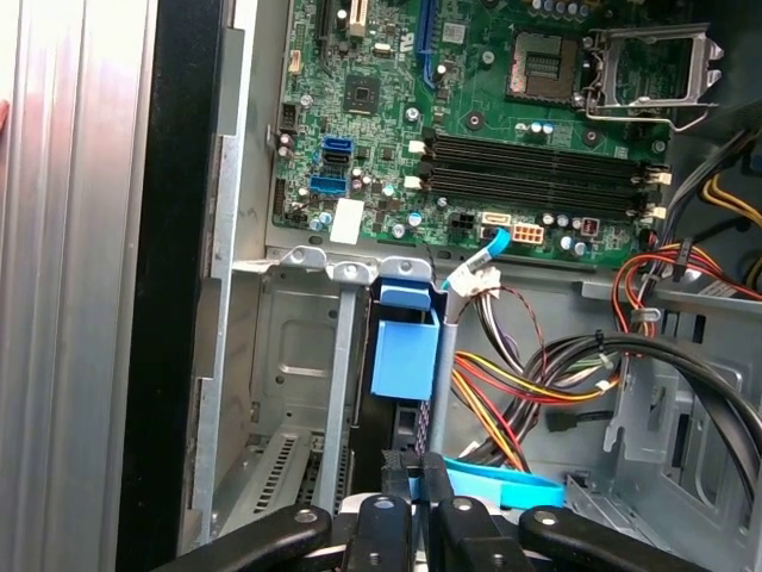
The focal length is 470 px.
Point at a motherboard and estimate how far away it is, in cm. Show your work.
Location: (467, 118)
Edge pixels: (282, 101), (669, 136)
Apparent size = √((669 − 282)² + (136 − 101)²) = 389 px
Physical size ≈ 24.8 cm
Distance = focal length × physical size / apparent size = 470 × 24.8 / 389 = 30.0 cm
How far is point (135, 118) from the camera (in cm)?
31.2
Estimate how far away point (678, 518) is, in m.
0.26
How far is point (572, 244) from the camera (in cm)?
30.1
